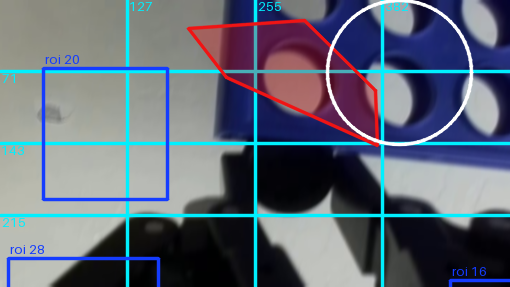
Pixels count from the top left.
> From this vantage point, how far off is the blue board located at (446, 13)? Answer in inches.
~7.1 inches.
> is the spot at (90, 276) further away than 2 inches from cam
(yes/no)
Yes.
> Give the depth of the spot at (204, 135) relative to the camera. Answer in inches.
~11.1 inches.
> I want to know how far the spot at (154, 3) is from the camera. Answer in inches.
~10.9 inches.
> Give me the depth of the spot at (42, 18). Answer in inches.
~10.1 inches.
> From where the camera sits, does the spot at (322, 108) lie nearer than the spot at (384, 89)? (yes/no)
Yes.
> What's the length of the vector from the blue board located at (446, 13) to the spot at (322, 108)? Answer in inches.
~2.2 inches.
